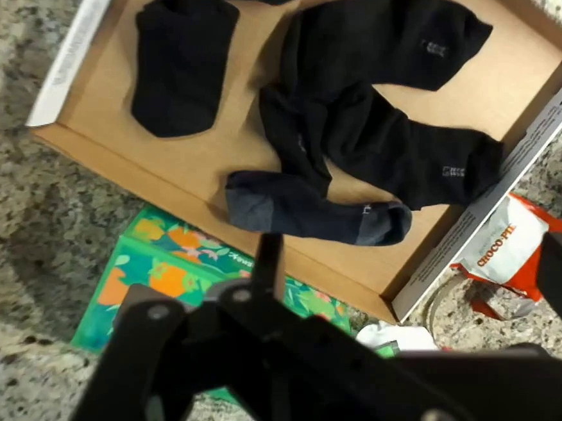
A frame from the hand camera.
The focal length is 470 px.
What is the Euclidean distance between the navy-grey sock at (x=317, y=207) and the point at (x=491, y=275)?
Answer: 19.7 centimetres.
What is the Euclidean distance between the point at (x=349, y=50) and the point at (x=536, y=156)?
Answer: 20.3 centimetres.
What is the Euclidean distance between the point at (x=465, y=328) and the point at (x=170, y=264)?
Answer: 35.2 centimetres.
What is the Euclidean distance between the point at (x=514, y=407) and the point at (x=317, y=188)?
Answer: 38.8 centimetres.
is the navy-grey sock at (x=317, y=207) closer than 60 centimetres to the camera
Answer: Yes.
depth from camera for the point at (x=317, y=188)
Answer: 46.4 centimetres.
